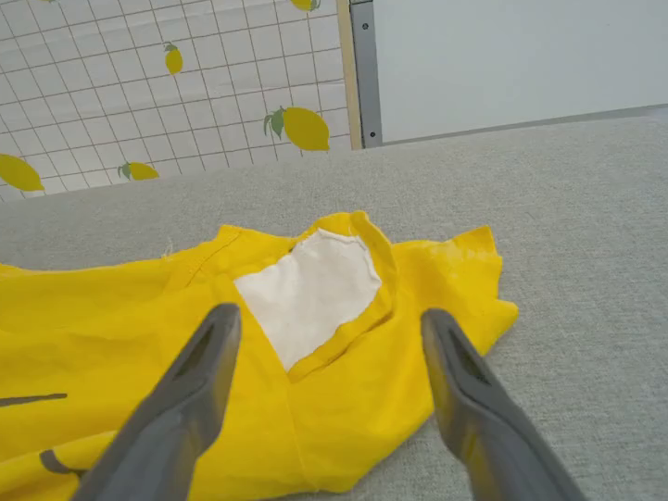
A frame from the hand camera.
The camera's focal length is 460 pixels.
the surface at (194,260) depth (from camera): 0.221 m.
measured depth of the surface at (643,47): 0.968 m.
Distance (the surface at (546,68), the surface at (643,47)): 0.198 m.
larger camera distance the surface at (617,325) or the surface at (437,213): The surface at (437,213).
